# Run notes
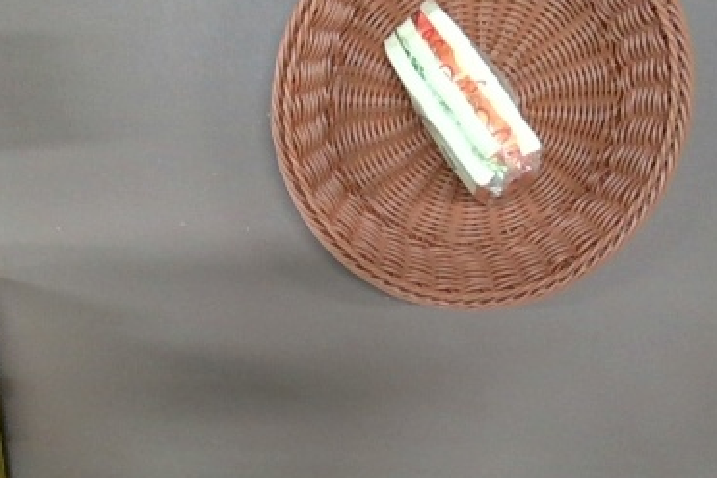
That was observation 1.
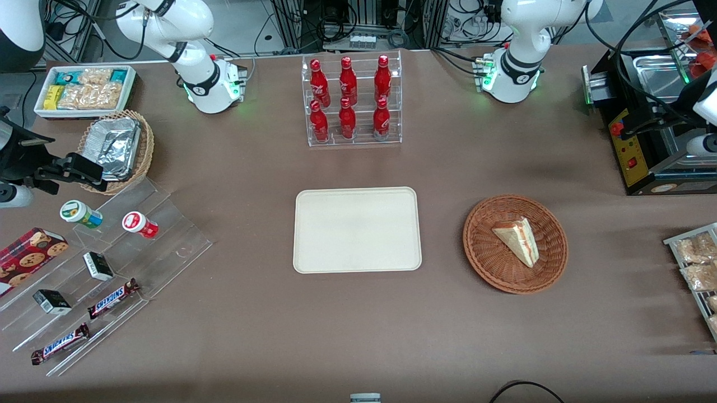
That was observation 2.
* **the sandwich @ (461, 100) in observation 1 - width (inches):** 2.1
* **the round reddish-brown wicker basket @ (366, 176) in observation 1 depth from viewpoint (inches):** 23.0
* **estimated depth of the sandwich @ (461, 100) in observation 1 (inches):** 19.1
